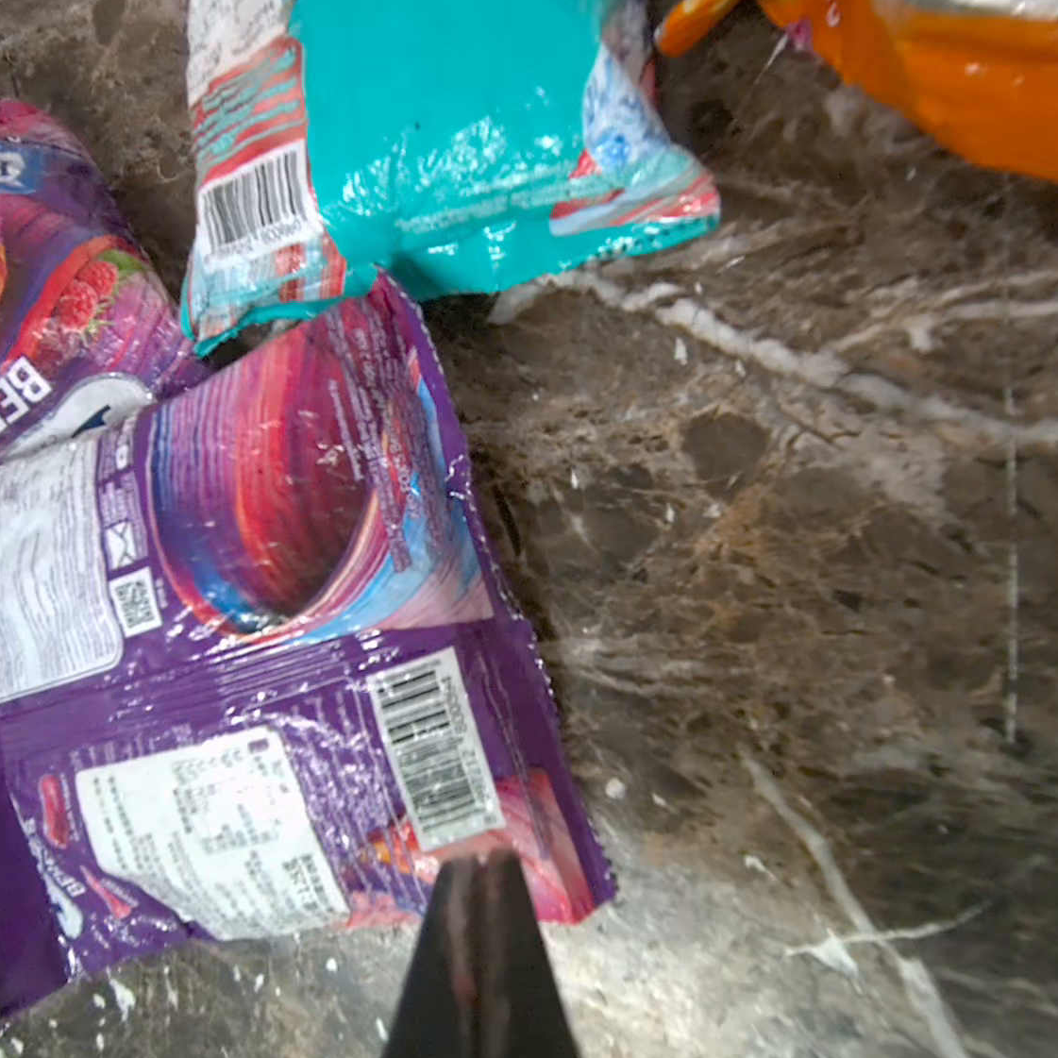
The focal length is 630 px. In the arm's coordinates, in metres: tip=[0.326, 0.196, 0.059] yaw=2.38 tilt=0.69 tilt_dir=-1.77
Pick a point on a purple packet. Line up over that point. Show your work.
Purple packet: at (214, 752)
Where the gripper would land: (534, 826)
Error right in the image ~ -0.064 m
Error up in the image ~ 0.011 m
Image right, in the arm's axes = (cos(yaw), sin(yaw)) = (cos(2.38), sin(2.38)) = (-0.724, 0.690)
Image up, in the arm's axes = (-sin(yaw), cos(yaw)) = (-0.690, -0.724)
Move = error right * image right + error up * image up = -0.064 * (-0.724, 0.690) + 0.011 * (-0.690, -0.724) = (0.039, -0.052) m
Goal = tip + move = (0.326, 0.196) + (0.039, -0.052) = (0.365, 0.144) m
Distance to move = sqrt(0.039**2 + (-0.052)**2) = 0.065 m
Lined up before moving (within 0.02 m)? 0.065 >= 0.02, so no
